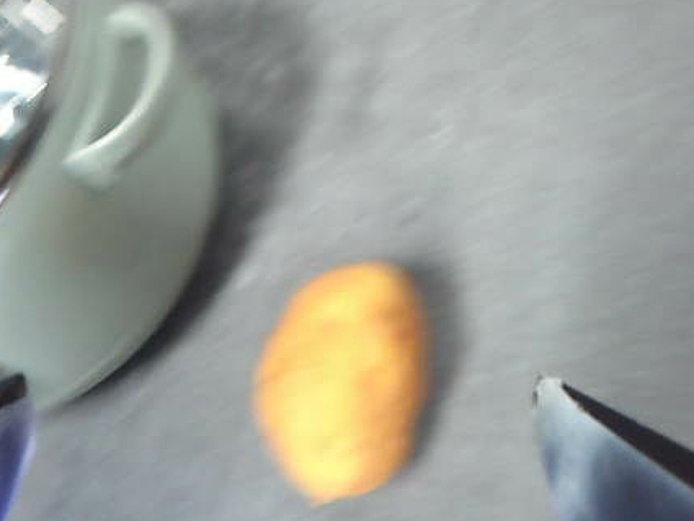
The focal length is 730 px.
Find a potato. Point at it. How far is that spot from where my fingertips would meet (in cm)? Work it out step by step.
Where the fingertips would meet: pixel (283, 393), depth ≈ 13.4 cm
Potato: pixel (345, 376), depth ≈ 27.3 cm
Forward = object depth - fingertip depth = 27.3 - 13.4 = 13.9 cm
Right of the fingertips ≈ 2.3 cm
Down from the fingertips ≈ 2.1 cm
Total distance = √(forward² + right² + down²) = √(13.9² + 2.3² + 2.1²) = 14.2 cm
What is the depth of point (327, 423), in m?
0.272
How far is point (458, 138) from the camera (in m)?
0.354
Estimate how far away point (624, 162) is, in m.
0.315
